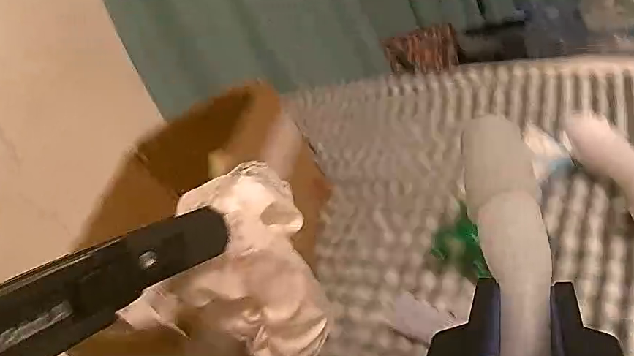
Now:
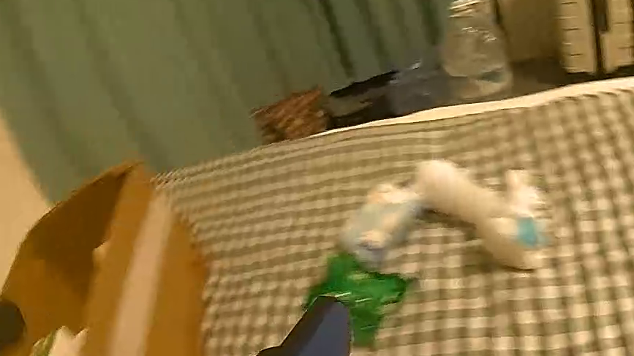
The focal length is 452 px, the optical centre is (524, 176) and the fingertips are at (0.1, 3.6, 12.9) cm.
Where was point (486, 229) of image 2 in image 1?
out of view
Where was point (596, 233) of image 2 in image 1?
out of view
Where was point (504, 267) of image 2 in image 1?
out of view
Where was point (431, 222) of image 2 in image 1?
[574, 178]
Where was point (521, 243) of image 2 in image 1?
out of view
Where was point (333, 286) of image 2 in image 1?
[463, 230]
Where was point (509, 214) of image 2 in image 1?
out of view
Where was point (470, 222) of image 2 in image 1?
[619, 185]
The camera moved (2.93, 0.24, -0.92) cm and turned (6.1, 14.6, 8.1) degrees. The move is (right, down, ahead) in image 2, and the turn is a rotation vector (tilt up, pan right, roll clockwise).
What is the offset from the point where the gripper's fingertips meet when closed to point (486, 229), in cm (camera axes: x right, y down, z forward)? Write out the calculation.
Match in image 1: out of view, so can't triangulate
Depth ≈ 32.6 cm
Right of the camera = (x - centre x) × depth / focal length = (486 - 524) × 32.6 / 452 = -2.7 cm
Down from the camera = (y - centre y) × depth / focal length = (229 - 176) × 32.6 / 452 = 3.8 cm
From the fingertips = (right, down, depth) - fingertips = (-2.7, 3.8, 32.6) - (0.1, 3.6, 12.9) = (-2.8, 0.2, 19.7) cm
If I closed now, would that point be between the fingertips? no
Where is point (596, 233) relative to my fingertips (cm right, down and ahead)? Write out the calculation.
Match in image 1: out of view, so can't triangulate
Depth ≈ 33.7 cm
Right of the camera = (x - centre x) × depth / focal length = (596 - 524) × 33.7 / 452 = 5.4 cm
Down from the camera = (y - centre y) × depth / focal length = (233 - 176) × 33.7 / 452 = 4.2 cm
From the fingertips = (right, down, depth) - fingertips = (5.4, 4.2, 33.7) - (0.1, 3.6, 12.9) = (5.3, 0.6, 20.8) cm
If I closed now, would that point be between the fingertips? no
